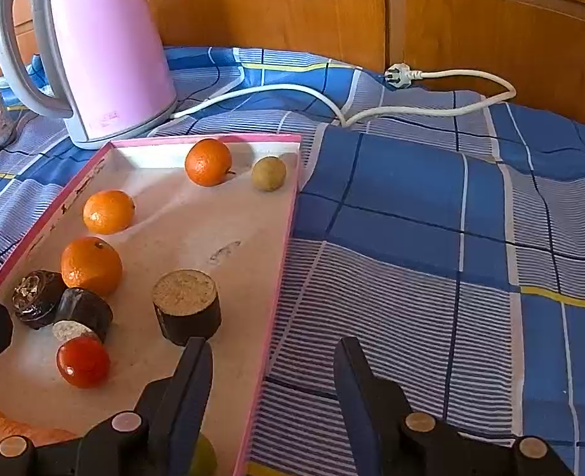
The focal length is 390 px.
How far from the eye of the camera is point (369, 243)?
26.6cm

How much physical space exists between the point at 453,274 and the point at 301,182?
5.71 inches

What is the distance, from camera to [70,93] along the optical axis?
346mm

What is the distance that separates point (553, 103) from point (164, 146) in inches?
19.06

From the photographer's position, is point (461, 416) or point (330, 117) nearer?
point (461, 416)

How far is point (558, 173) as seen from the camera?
0.319m

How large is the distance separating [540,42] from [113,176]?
1.706 ft

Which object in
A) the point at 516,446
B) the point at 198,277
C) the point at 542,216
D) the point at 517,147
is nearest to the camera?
the point at 516,446

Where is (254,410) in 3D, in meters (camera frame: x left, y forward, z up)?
(0.015, 0.148, -0.070)

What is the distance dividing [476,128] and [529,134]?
0.069 meters

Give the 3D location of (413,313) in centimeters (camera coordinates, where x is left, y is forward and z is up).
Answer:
(-7.2, 22.1, -4.4)

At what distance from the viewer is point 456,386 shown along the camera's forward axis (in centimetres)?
18.1

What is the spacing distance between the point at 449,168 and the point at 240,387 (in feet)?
0.820

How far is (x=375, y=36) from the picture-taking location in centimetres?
45.1

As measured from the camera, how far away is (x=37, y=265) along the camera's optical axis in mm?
243

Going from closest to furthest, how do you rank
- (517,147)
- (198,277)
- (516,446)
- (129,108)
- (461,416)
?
(516,446)
(461,416)
(198,277)
(517,147)
(129,108)

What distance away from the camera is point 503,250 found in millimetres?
258

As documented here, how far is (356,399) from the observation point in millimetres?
90

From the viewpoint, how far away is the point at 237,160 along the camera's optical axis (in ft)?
1.082

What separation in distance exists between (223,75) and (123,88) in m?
0.186

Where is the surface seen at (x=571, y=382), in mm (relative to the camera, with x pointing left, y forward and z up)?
(-163, 172, -82)

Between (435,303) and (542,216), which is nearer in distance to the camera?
(435,303)
